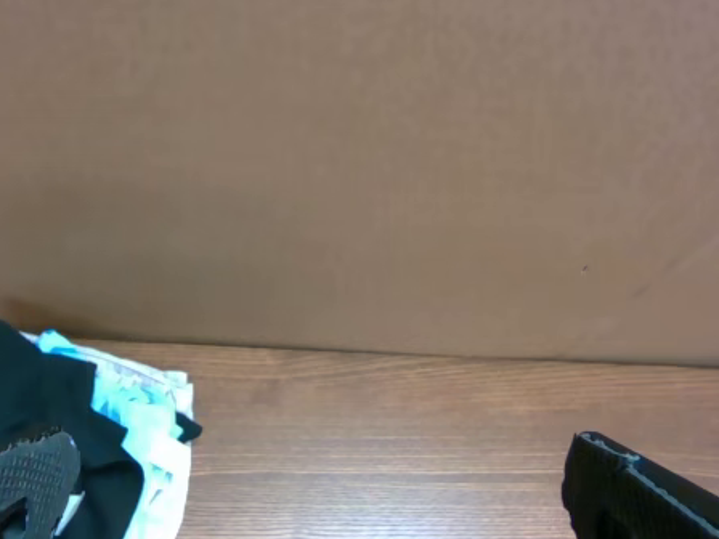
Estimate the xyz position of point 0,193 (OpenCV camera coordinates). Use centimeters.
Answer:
(-31.4, -6.7, 43.0)

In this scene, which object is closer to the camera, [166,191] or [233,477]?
[166,191]

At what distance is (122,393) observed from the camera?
19.00 inches

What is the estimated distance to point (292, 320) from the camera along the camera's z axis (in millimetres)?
633

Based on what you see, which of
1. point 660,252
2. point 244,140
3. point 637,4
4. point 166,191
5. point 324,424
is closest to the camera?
point 637,4

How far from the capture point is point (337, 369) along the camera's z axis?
69.4 centimetres

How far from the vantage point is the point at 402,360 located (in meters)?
0.73

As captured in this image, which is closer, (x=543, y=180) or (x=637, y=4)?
(x=637, y=4)

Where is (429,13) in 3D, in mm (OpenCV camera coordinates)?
(43, -160, 328)

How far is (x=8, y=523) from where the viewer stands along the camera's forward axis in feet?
0.25

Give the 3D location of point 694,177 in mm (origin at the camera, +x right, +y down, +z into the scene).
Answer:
(288, -80, 470)

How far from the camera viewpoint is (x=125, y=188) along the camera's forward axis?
0.43 meters

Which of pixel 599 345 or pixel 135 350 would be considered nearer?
pixel 135 350

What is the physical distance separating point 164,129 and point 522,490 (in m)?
0.56

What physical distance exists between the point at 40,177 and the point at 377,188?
28.6 centimetres

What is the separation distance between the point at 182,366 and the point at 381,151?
0.40 meters

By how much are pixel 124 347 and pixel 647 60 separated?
24.50 inches

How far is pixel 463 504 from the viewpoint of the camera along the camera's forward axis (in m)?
0.61

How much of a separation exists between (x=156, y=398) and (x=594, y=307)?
0.51 meters

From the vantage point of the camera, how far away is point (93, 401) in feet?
1.54

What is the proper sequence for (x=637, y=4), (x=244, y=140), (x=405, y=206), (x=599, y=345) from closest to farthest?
1. (x=637, y=4)
2. (x=244, y=140)
3. (x=405, y=206)
4. (x=599, y=345)

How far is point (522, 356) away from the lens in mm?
757

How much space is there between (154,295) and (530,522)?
502 millimetres
